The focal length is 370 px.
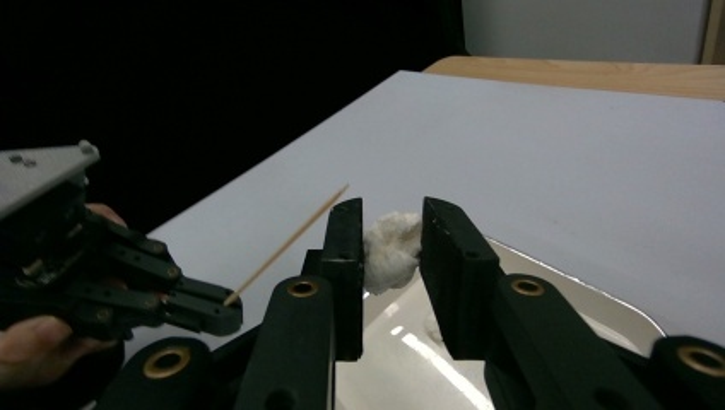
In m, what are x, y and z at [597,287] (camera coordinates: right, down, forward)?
(0.136, 0.048, 0.213)

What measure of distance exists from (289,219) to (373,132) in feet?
0.537

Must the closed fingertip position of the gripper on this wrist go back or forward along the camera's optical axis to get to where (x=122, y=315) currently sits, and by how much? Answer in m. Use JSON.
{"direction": "forward", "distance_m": 0.080}

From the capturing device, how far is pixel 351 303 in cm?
7.4

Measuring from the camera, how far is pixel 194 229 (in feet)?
1.465

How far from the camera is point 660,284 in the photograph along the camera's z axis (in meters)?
0.201

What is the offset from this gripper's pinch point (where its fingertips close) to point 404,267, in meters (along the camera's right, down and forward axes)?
(0.002, 0.009, -0.021)

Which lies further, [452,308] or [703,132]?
[703,132]

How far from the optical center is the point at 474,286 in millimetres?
72

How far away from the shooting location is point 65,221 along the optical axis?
192 mm

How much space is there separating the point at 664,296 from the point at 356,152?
0.322m

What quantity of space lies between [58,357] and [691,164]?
406 mm

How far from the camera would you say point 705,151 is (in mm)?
258

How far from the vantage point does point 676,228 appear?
22.3 centimetres

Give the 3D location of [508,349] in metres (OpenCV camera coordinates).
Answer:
(0.025, 0.025, 0.063)

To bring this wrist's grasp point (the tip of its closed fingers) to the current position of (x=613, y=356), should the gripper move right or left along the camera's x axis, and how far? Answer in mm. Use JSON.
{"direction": "right", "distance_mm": 26}

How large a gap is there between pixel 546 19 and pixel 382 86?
857 millimetres

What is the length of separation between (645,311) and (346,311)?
19.7 cm

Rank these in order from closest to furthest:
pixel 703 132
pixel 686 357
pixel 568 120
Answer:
pixel 686 357 → pixel 703 132 → pixel 568 120

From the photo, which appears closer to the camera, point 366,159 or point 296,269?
point 296,269

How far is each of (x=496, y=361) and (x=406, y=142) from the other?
1.213 feet

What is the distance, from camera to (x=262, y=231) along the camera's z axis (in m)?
0.390

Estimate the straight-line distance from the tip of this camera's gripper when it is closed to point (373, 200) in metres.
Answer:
0.246

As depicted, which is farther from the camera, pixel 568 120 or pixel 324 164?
pixel 324 164

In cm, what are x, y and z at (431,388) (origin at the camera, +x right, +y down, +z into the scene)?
(3.8, 10.0, 20.1)

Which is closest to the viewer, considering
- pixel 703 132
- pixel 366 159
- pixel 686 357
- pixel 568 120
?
pixel 686 357

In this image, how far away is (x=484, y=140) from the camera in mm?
367
